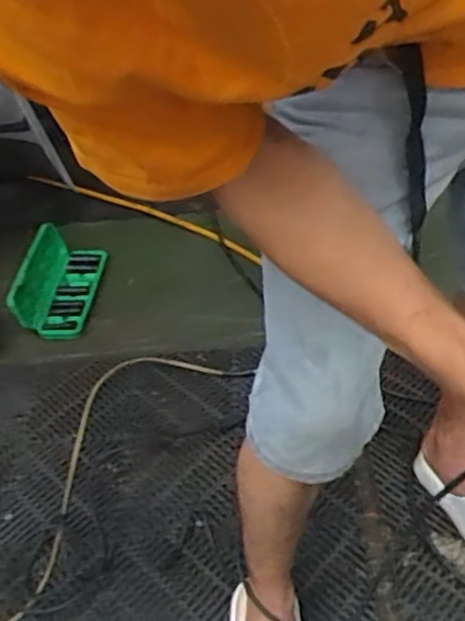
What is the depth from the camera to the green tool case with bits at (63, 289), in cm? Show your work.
Edge pixels: (89, 249), (45, 338)
Actual size across the view ~ 23.0 cm
Apparent size = sqrt((89 - 45)**2 + (338 - 249)**2) = 99 px
Focal length ~ 660 px
Distance = focal length * actual size / apparent size = 660 * 23.0 / 99 = 153.3 cm
